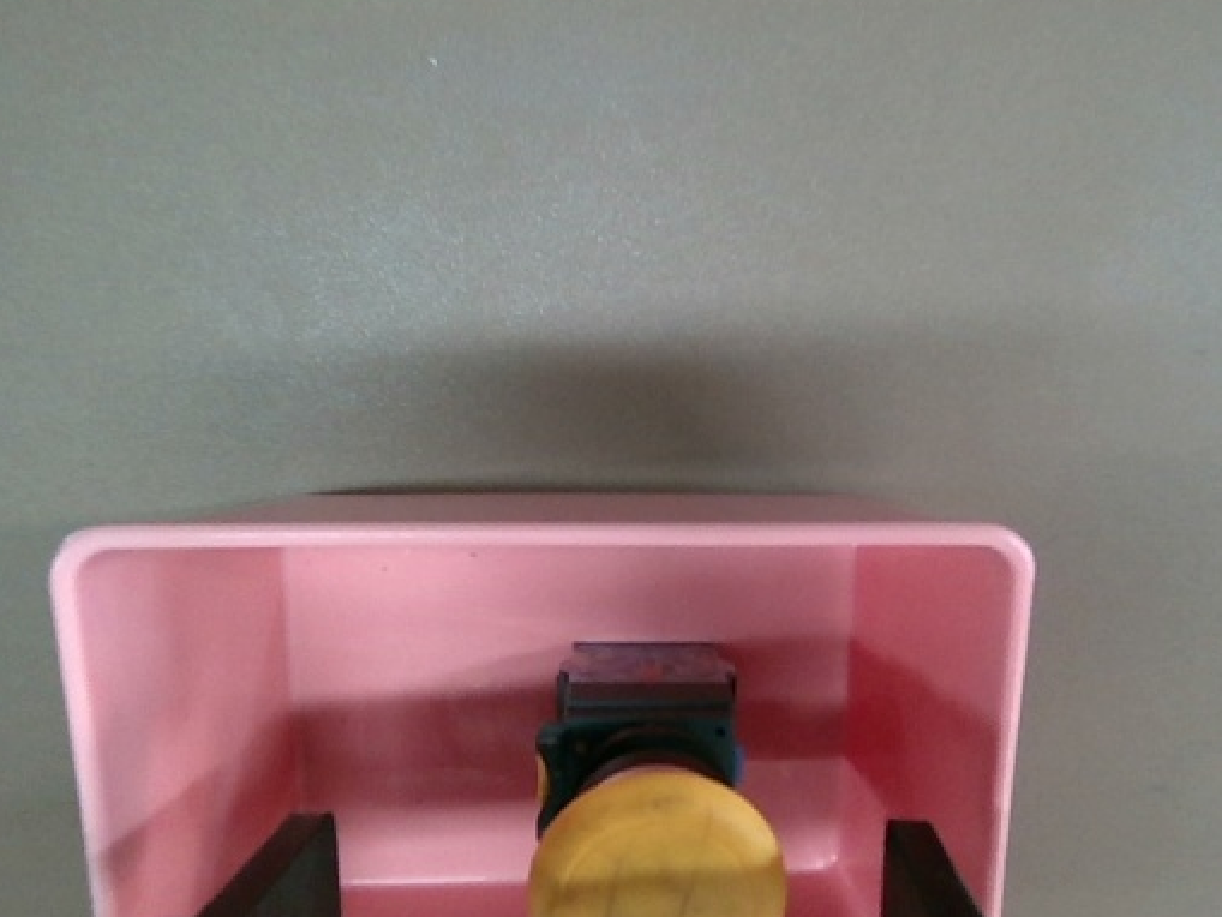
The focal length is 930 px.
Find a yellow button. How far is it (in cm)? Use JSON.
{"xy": [656, 874], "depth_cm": 13.6}
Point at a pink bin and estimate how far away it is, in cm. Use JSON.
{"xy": [346, 656], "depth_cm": 20.7}
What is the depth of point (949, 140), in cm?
20.3
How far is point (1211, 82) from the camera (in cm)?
20.7
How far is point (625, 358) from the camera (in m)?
0.204
